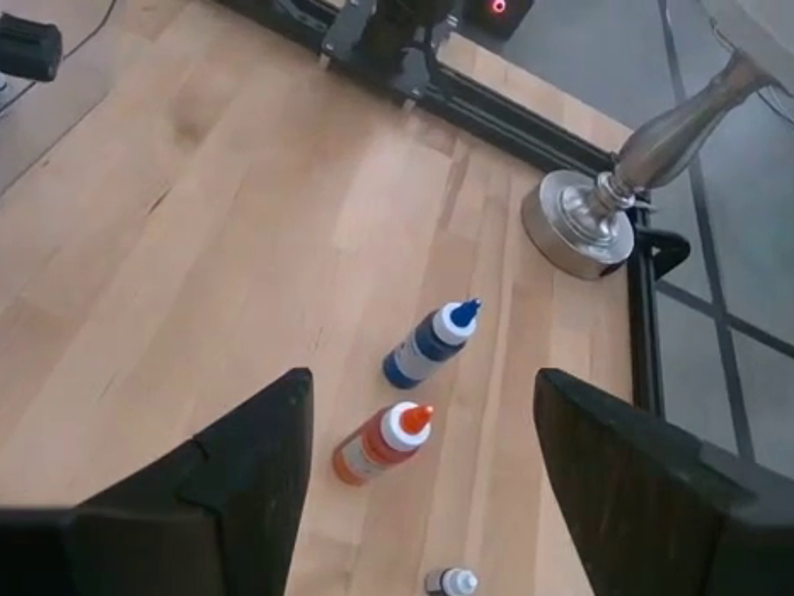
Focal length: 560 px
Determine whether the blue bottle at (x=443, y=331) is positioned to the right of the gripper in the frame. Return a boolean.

true

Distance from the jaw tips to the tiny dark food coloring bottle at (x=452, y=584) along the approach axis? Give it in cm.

17.5 cm

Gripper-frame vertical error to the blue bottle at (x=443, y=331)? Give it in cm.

down by 9.8 cm

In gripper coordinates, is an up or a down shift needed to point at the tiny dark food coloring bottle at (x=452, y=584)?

down

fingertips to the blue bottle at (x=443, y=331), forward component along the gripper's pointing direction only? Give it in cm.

25.9 cm

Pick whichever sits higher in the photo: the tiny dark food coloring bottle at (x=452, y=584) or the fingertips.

the fingertips

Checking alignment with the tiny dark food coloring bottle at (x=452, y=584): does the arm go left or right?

right

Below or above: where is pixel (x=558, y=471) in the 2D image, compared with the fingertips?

below

